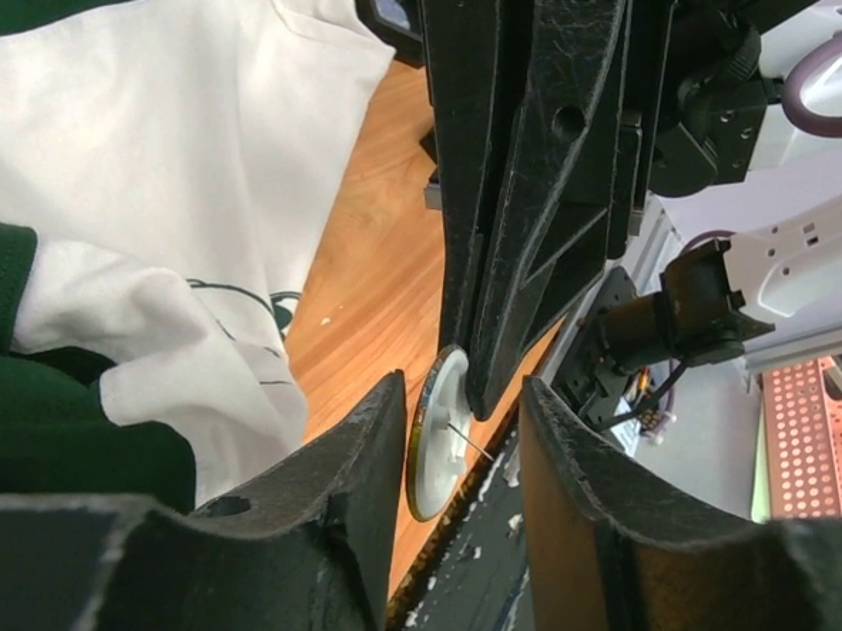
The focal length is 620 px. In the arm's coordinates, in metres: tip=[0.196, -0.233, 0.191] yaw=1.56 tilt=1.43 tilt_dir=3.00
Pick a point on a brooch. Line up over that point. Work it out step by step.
Brooch: pixel (436, 439)
Where the gripper would land: (454, 388)
Gap right in the picture ≈ -0.005 m
Gap up in the picture ≈ -0.014 m
Picture right, in the arm's axes = (cos(yaw), sin(yaw)) = (cos(1.56), sin(1.56)) = (0.011, 1.000)
Picture up, in the arm's axes = (-sin(yaw), cos(yaw)) = (-1.000, 0.011)
Move = gap right * picture right + gap up * picture up = -0.005 * (0.011, 1.000) + (-0.014) * (-1.000, 0.011) = (0.014, -0.005) m
Target = tip + move = (0.196, -0.233) + (0.014, -0.005) = (0.210, -0.238) m
Distance to move = sqrt(0.014^2 + (-0.005)^2) = 0.015 m
Lined up before moving (within 0.02 m)? 0.015 < 0.02, so yes
